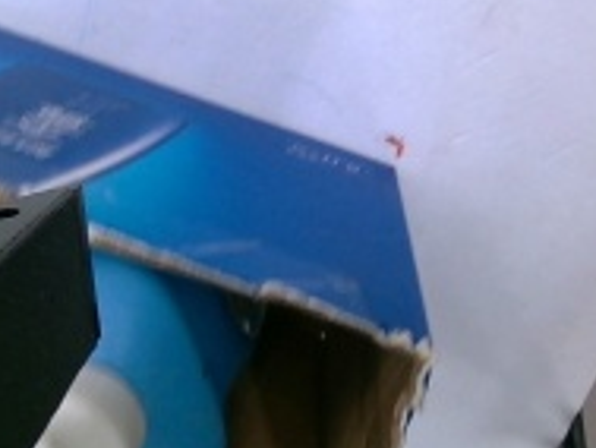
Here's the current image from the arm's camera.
Input: How far apart are the spot at pixel (190, 140) and the spot at pixel (430, 137) in real space, point to point?
Output: about 12.2 cm
Input: Is it the case that the spot at pixel (588, 64) is closer to the camera than the spot at pixel (190, 140)?
Output: no
Input: Relative to the camera, is the spot at pixel (430, 137) farther off than the spot at pixel (190, 231)?
Output: yes
Input: Estimate depth: the spot at pixel (329, 414).
Output: about 27.0 cm
Input: Find the distance between the spot at pixel (244, 272) and the camera.
Output: about 17.0 cm
